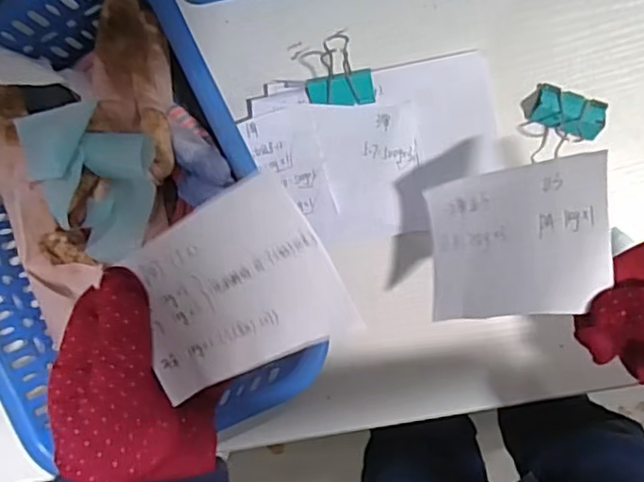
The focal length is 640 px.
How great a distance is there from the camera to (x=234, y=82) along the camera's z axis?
0.423 m

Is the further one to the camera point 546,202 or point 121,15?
point 121,15

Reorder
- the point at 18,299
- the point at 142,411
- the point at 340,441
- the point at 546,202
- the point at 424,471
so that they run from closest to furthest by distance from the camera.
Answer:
1. the point at 142,411
2. the point at 546,202
3. the point at 18,299
4. the point at 424,471
5. the point at 340,441

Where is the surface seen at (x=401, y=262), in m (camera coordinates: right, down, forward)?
(0.052, 0.014, 0.420)

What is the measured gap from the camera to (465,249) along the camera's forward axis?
346 mm

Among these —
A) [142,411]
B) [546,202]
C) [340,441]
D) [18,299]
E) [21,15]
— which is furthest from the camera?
[340,441]

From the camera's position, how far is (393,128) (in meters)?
0.404

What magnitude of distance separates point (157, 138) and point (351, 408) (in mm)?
214

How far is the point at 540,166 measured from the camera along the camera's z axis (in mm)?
316

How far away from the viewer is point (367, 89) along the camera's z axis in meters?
0.401

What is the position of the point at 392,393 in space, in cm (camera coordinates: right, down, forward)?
(4.7, 10.3, 42.8)

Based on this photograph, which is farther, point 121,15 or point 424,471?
point 424,471

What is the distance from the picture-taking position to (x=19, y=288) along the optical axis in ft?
1.380

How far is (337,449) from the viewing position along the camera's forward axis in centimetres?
123.7

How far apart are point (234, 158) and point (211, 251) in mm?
91

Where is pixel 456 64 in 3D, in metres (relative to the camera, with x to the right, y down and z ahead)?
(0.083, -0.109, 0.393)

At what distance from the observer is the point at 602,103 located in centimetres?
38.5

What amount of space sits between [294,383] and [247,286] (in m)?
0.103

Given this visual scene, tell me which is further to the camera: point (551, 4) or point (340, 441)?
point (340, 441)

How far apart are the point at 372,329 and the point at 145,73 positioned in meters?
0.218

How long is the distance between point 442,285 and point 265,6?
0.702 feet

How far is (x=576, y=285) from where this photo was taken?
0.960 feet

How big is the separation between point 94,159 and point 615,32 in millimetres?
322
